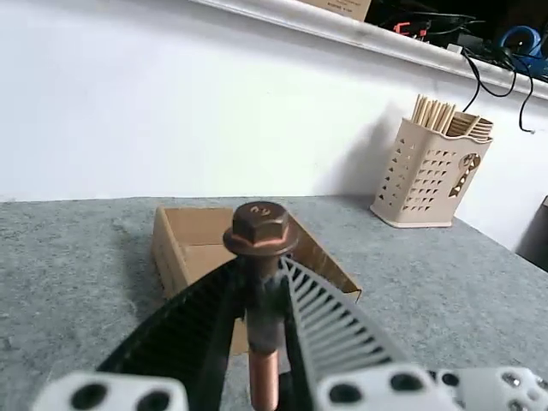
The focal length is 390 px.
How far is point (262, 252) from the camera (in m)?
0.11
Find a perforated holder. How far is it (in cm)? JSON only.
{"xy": [432, 166], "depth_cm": 57.5}
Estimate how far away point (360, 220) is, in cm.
60.7
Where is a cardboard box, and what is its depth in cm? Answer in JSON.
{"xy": [189, 248], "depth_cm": 42.3}
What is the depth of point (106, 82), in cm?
42.0
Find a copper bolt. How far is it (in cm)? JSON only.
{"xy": [263, 364], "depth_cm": 12.6}
